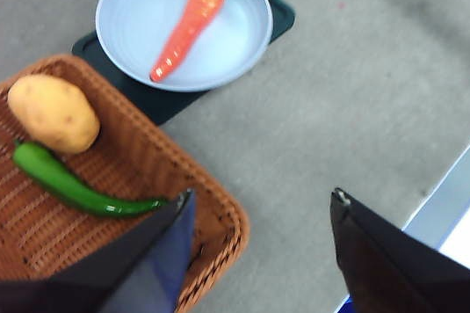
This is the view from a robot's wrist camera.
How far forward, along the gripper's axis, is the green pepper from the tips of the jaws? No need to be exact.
About 9 in along the axis.
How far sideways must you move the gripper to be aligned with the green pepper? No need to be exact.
Something like 7 in left.
